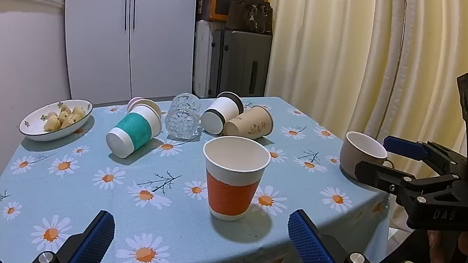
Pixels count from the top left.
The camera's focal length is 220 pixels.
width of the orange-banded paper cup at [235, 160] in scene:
6 cm.
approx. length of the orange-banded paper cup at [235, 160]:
10 cm.
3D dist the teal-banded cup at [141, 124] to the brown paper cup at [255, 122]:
21 cm.
